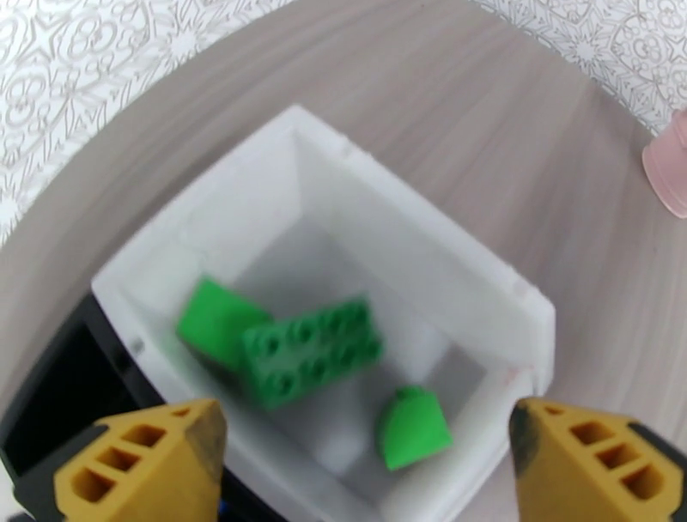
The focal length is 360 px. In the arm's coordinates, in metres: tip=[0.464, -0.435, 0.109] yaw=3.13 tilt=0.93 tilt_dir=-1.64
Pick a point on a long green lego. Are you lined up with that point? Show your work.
Long green lego: pixel (292, 357)
Going straight down, the gripper lands at: (346, 420)
Gap right in the image ≈ -0.026 m
Gap up in the image ≈ 0.027 m
Image right, in the arm's axes = (cos(yaw), sin(yaw)) = (cos(3.13), sin(3.13)) = (-1.000, 0.012)
Image up, in the arm's axes = (-sin(yaw), cos(yaw)) = (-0.012, -1.000)
Move = gap right × image right + gap up × image up = -0.026 × (-1.000, 0.012) + 0.027 × (-0.012, -1.000) = (0.026, -0.027) m
Target = tip + move = (0.464, -0.435) + (0.026, -0.027) = (0.490, -0.462) m
Length of the move = √(0.026² + (-0.027)²) = 0.037 m
Lined up (within 0.02 m)? 0.037 ≥ 0.02, so no
